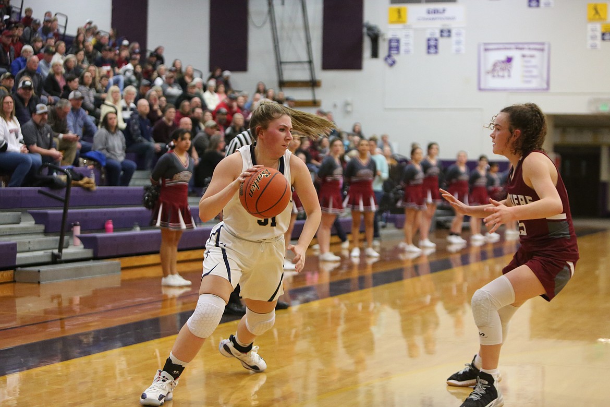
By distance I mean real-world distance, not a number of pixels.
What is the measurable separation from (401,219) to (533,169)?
1150cm

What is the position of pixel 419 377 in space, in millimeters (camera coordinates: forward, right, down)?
(3816, 660, 1003)

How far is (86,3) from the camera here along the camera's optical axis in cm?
1741

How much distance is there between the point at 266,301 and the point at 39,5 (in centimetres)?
1502

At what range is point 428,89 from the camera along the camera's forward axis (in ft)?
60.6

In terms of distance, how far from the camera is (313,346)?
4500mm

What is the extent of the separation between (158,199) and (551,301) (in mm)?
4070

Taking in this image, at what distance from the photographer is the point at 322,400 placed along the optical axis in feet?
11.0

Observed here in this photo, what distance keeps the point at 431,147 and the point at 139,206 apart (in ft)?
16.3

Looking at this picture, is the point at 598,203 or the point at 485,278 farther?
the point at 598,203

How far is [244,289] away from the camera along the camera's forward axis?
11.4 feet

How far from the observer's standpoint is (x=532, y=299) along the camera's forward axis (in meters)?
6.48

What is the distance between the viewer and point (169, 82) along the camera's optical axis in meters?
13.5

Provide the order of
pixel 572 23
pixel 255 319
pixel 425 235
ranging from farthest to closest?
pixel 572 23, pixel 425 235, pixel 255 319

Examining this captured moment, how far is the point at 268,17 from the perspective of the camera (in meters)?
19.0

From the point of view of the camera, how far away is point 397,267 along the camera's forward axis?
8.80m

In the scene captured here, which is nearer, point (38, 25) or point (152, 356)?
point (152, 356)

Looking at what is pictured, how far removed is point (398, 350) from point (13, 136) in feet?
17.7

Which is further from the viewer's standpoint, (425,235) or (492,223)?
(425,235)

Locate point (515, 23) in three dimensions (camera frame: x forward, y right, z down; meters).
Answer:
(17.88, 5.70, -4.87)

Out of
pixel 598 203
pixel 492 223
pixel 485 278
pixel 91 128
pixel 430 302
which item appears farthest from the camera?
pixel 598 203

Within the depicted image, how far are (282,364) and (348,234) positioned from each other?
867 cm

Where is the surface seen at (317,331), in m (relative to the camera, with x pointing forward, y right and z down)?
(4.98, 0.09, 0.96)
